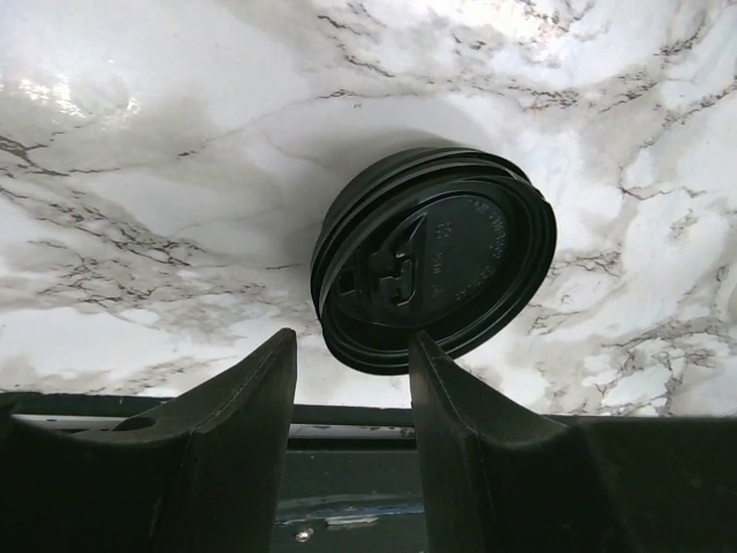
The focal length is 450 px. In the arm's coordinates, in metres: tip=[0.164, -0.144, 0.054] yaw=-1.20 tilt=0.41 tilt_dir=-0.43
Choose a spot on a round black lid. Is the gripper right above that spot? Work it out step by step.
Round black lid: at (443, 259)
Where the gripper would land: (339, 308)
Gap right in the image ≈ 0.042 m
Gap up in the image ≈ 0.011 m
Image right, in the arm's axes = (cos(yaw), sin(yaw)) = (cos(-1.20), sin(-1.20)) = (0.362, -0.932)
Image up, in the arm's axes = (-sin(yaw), cos(yaw)) = (0.932, 0.362)
Move = gap right · image right + gap up · image up = 0.042 · (0.362, -0.932) + 0.011 · (0.932, 0.362) = (0.025, -0.035) m
New position = tip + move = (0.164, -0.144) + (0.025, -0.035) = (0.189, -0.179) m
Distance to move = √(0.025² + (-0.035)²) = 0.043 m
Lined up (within 0.02 m)? 0.043 ≥ 0.02, so no
